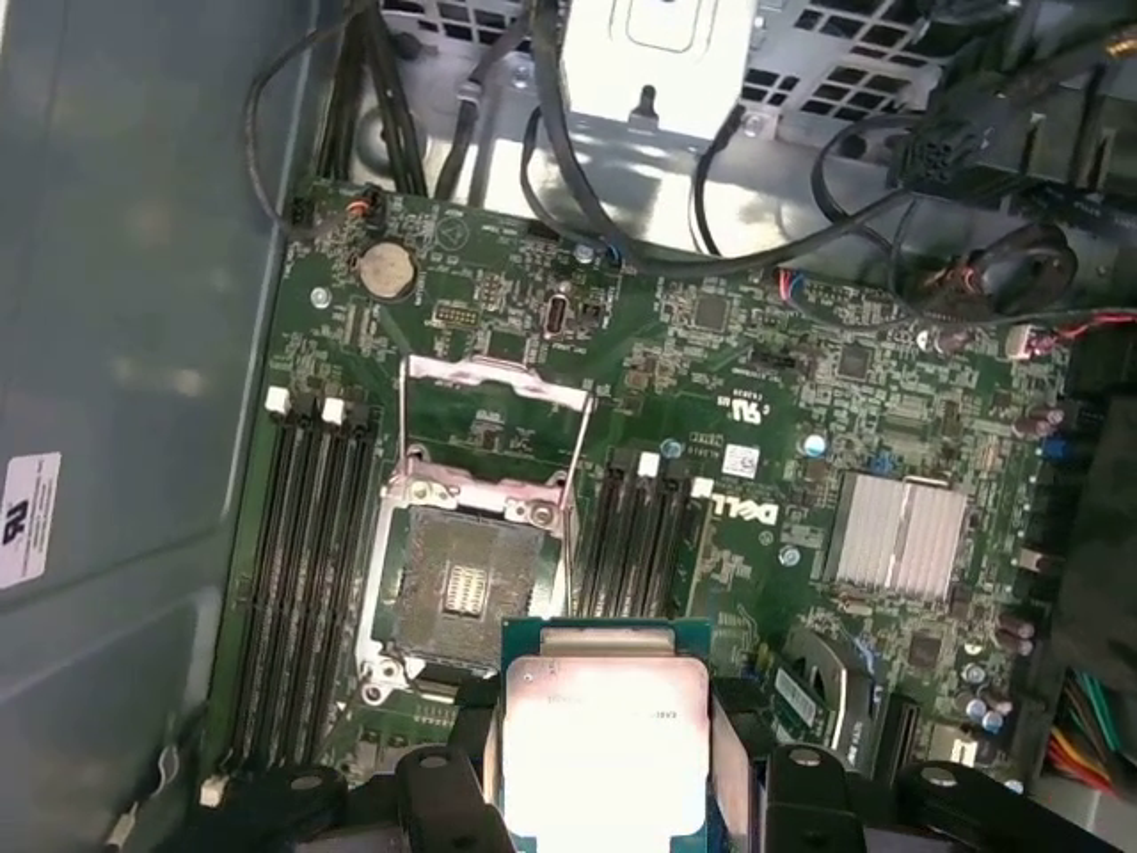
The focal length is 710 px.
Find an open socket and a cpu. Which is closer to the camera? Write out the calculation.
Open socket: pixel (466, 578), depth: about 26.9 cm
Cpu: pixel (604, 738), depth: about 14.2 cm
Compare the depths: 14.2 < 26.9
Answer: cpu
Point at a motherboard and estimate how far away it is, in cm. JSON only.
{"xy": [764, 356], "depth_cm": 26.5}
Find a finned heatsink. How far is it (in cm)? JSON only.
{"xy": [903, 534], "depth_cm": 26.5}
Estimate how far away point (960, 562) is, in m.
0.276
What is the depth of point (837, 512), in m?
0.272
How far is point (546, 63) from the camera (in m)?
0.192
